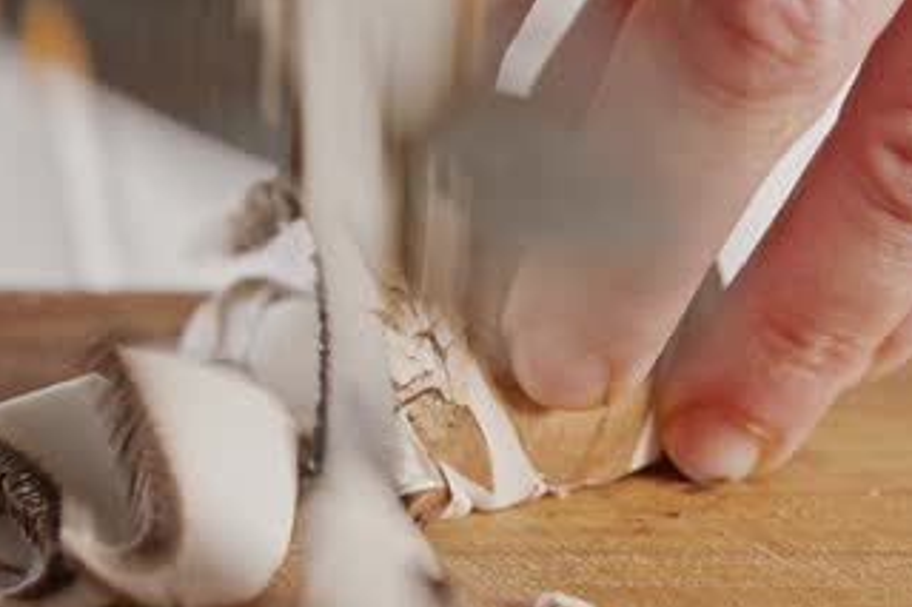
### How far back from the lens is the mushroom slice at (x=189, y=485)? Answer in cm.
27.1 cm.

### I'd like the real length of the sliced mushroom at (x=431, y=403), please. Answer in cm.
5.3 cm.

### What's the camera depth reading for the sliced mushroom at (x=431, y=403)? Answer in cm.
30.0 cm.

